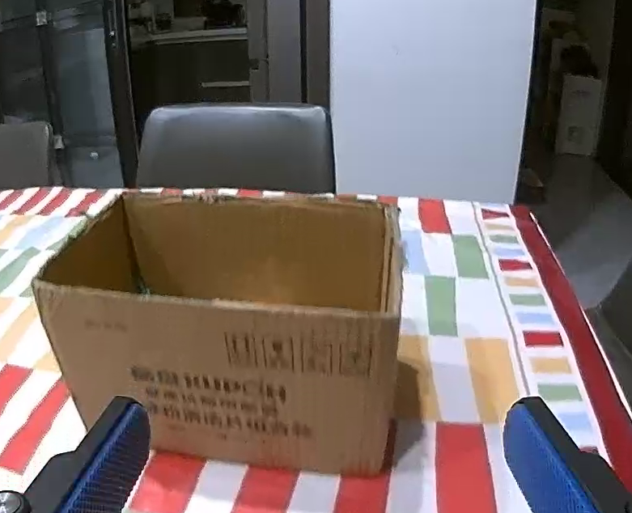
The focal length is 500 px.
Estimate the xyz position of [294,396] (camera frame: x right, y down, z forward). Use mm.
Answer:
(-13, 83, 289)

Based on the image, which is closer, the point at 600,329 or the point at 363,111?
the point at 600,329

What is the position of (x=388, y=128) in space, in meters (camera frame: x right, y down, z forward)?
(0.218, -0.386, 1.460)

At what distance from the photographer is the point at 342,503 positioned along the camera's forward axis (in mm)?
314

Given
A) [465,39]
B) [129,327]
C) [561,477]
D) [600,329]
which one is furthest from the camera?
[465,39]

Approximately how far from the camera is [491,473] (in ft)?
1.074

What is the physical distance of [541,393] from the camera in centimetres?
39.4

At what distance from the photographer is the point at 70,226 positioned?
698 mm

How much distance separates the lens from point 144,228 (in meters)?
0.415

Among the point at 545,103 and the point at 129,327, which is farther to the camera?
the point at 545,103

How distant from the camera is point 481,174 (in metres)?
1.488

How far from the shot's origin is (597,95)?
2988 mm

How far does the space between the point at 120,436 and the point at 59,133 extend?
2000mm

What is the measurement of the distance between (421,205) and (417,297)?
239 millimetres

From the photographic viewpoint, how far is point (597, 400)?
1.243 feet

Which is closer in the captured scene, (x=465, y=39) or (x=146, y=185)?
(x=146, y=185)

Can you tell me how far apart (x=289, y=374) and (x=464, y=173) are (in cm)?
134.2

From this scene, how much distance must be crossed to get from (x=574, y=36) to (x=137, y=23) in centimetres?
328.2

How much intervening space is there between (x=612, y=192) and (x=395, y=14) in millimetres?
2140

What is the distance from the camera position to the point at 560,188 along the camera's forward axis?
2706mm

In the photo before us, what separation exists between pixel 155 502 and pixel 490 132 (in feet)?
4.564

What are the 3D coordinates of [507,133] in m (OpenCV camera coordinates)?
(0.581, -0.376, 1.407)

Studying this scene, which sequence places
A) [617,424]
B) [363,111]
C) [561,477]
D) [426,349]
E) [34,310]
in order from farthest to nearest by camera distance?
1. [363,111]
2. [34,310]
3. [426,349]
4. [617,424]
5. [561,477]
